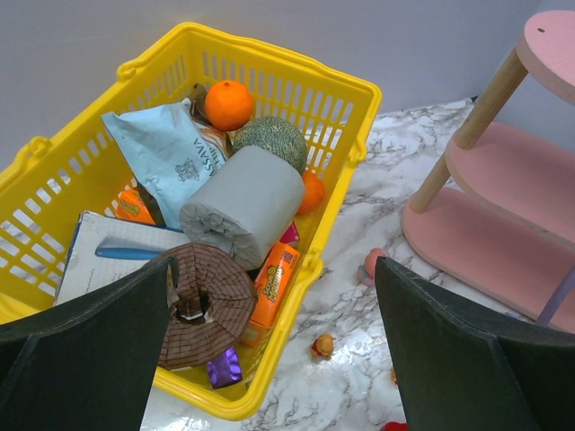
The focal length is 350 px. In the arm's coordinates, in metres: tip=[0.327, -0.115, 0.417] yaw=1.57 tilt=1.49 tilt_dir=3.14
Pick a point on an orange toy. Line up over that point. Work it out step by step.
Orange toy: at (230, 103)
Going straight down, the gripper lands at: (259, 358)
Gap right in the image ≈ -0.061 m
Gap up in the image ≈ 0.371 m
Image right, in the arm's axes = (cos(yaw), sin(yaw)) = (cos(1.57), sin(1.57)) = (0.001, 1.000)
Image up, in the arm's axes = (-sin(yaw), cos(yaw)) = (-1.000, 0.001)
Move = gap right × image right + gap up × image up = -0.061 × (0.001, 1.000) + 0.371 × (-1.000, 0.001) = (-0.371, -0.061) m
Target = tip + move = (0.327, -0.115) + (-0.371, -0.061) = (-0.044, -0.176) m
Length of the move = √((-0.371)² + (-0.061)²) = 0.376 m
Already lined up (within 0.02 m)? 0.376 ≥ 0.02, so no
